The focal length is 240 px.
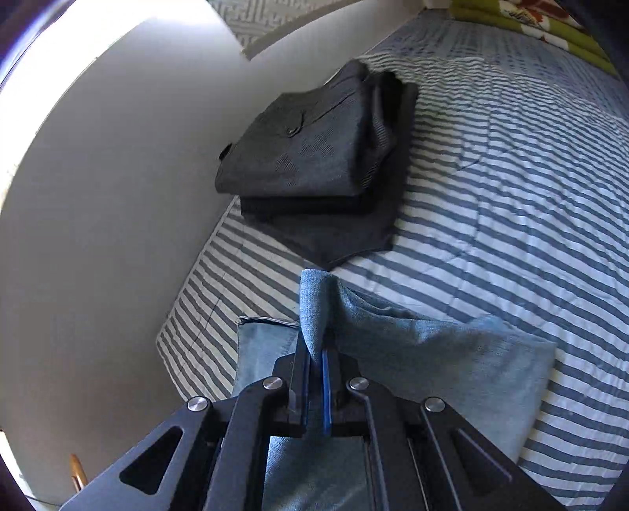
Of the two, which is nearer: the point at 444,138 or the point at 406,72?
the point at 444,138

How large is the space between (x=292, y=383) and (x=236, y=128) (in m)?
0.461

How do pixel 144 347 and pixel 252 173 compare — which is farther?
pixel 144 347

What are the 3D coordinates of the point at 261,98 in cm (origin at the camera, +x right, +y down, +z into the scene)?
(-10.7, -34.7, 38.7)

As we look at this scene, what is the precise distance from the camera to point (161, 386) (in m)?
0.463

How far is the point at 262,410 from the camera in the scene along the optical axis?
0.063m

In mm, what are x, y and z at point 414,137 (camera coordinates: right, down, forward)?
(157, -213, 318)

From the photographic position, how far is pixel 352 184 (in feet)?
0.746

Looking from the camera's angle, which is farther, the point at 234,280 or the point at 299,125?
the point at 234,280

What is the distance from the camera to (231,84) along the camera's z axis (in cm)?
32.8

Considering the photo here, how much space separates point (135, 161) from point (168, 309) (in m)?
0.299

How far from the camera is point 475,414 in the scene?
0.484 ft

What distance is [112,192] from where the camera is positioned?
0.271 m

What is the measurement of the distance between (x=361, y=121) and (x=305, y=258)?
0.188 m

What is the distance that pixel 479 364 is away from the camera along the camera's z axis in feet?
0.510

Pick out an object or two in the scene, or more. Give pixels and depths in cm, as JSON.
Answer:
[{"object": "striped quilted bed", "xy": [511, 189], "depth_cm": 22.0}]

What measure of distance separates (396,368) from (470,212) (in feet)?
0.677

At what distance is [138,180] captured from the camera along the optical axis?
11.77 inches
